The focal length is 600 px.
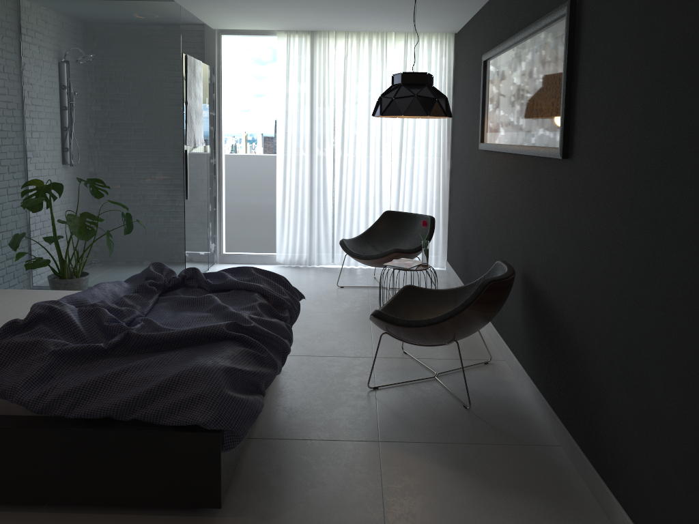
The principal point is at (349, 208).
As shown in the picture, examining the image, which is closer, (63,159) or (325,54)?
(63,159)

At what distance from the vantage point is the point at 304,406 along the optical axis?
3185 millimetres

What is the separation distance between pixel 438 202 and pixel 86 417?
4.66 meters

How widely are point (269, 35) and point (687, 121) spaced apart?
202 inches

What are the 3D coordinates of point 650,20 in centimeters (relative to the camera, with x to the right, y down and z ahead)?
(103, -64, 206)

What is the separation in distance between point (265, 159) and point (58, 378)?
14.3 ft

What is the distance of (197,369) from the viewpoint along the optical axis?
2333mm

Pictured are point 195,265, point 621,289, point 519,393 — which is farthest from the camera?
point 195,265

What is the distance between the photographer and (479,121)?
4.92m

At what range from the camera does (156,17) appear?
5148 millimetres

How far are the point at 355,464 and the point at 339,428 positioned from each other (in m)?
0.33

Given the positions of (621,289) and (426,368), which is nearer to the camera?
(621,289)

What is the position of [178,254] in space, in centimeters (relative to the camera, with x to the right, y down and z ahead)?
(-153, 42, 539)

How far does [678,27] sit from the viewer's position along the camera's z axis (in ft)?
6.14

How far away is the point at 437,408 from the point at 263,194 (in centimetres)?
386

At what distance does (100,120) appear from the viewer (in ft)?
17.3

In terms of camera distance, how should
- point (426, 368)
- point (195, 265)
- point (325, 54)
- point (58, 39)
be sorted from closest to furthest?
1. point (426, 368)
2. point (58, 39)
3. point (195, 265)
4. point (325, 54)

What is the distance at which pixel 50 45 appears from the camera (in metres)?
5.19

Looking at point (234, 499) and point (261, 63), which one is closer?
point (234, 499)

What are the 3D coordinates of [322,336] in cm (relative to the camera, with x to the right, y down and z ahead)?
(-19, 91, 429)

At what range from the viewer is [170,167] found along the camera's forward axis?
5300mm

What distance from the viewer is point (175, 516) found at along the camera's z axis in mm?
2255

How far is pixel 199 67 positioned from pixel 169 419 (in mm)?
4149
